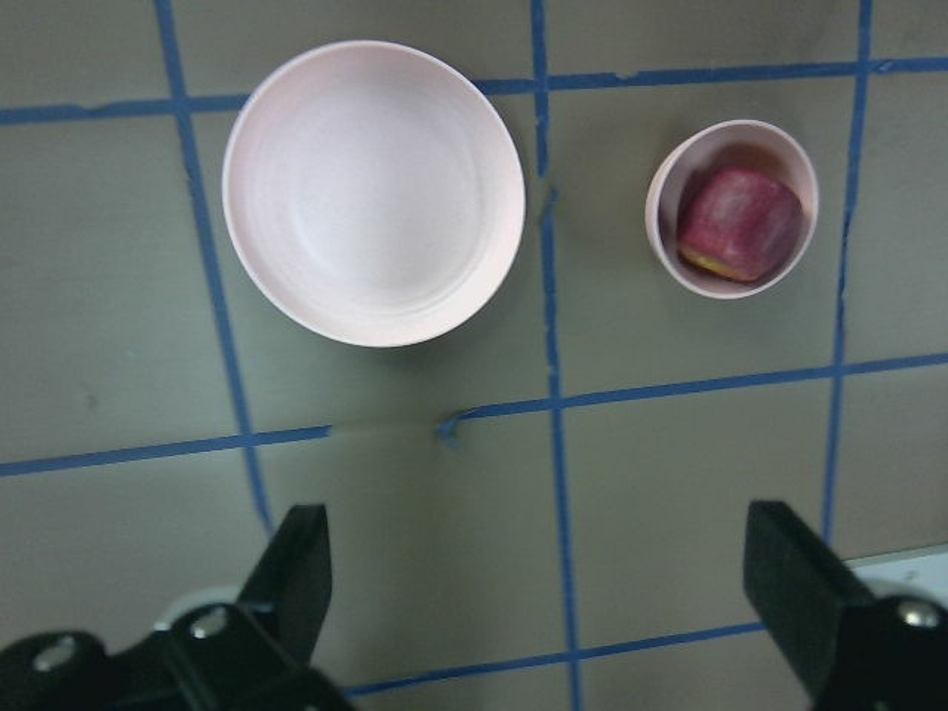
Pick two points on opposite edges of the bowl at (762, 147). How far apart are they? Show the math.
Actual span: about 12.3 cm
Edge pixels: (660, 259), (809, 159)
Span in the image = sqrt((809 - 660)^2 + (259 - 159)^2) = 179 px
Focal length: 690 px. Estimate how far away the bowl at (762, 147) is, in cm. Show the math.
Distance = focal length * actual span / span in the image = 690 * 12.3 / 179 = 47.4 cm
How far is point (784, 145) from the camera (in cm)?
48.1
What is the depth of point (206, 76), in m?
0.446
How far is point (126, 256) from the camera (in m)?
0.471
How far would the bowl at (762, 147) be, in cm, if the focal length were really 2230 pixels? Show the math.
Distance = focal length * actual span / span in the image = 2230 * 12.3 / 179 = 153.2 cm
